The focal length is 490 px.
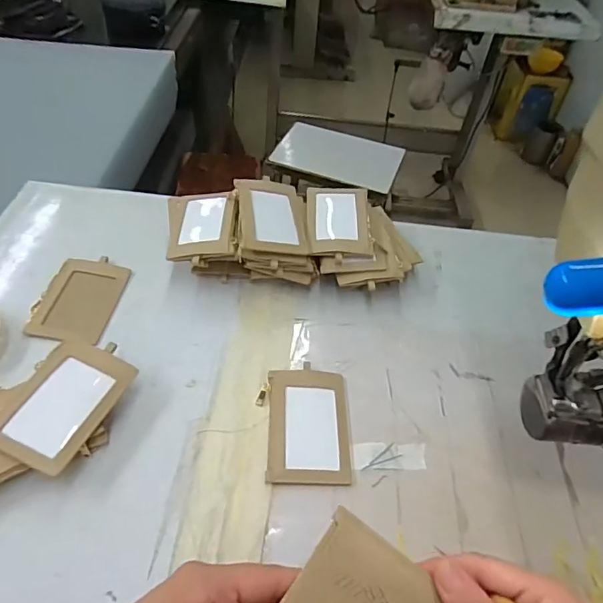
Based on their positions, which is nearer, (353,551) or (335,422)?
(353,551)

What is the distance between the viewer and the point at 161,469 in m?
0.415

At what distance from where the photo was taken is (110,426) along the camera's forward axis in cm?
43.6

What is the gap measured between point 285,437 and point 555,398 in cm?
22.0

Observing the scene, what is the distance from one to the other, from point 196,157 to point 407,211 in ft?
2.595

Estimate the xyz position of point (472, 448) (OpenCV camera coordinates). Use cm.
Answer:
(15.9, 13.6, 45.3)

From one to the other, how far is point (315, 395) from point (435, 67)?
1.159 meters

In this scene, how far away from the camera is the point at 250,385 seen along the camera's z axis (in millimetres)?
475

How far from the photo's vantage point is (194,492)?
40.4cm

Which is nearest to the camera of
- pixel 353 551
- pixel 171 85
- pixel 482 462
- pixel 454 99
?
pixel 353 551

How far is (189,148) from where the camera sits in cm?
142.0

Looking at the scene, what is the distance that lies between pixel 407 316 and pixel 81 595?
0.395 m

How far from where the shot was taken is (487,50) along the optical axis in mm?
1475

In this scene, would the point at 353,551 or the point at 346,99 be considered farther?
the point at 346,99

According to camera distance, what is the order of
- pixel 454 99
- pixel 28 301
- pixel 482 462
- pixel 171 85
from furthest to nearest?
pixel 454 99 → pixel 171 85 → pixel 28 301 → pixel 482 462

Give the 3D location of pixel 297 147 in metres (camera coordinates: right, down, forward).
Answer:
(-0.009, -0.391, 1.237)

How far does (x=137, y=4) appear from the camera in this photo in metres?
1.096

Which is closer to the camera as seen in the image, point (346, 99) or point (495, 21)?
point (495, 21)

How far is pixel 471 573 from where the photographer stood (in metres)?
0.264

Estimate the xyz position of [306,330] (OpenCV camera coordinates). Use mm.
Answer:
(5, 31, 527)

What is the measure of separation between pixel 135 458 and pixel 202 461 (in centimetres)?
5.7

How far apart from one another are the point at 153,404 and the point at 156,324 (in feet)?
0.316

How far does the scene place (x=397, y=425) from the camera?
0.460 meters
